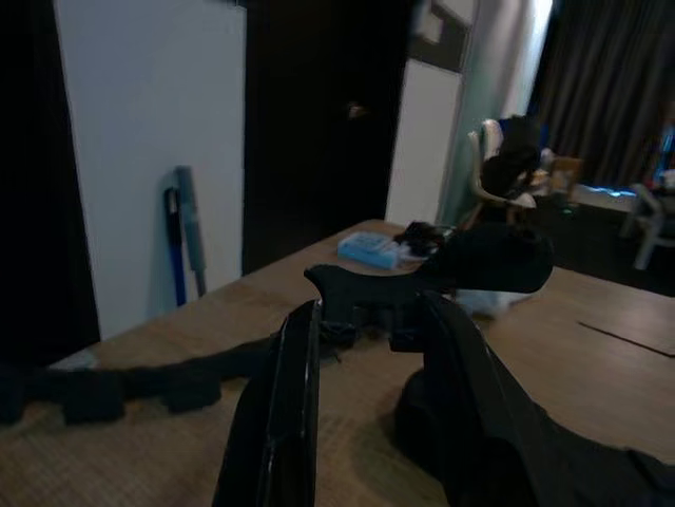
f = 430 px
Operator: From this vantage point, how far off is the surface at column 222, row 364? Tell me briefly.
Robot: 31.0 centimetres from the camera.
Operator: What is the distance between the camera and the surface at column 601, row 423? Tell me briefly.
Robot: Roughly 32.4 centimetres from the viewpoint.
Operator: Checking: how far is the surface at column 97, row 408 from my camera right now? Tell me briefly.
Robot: Somewhere near 26.7 centimetres.
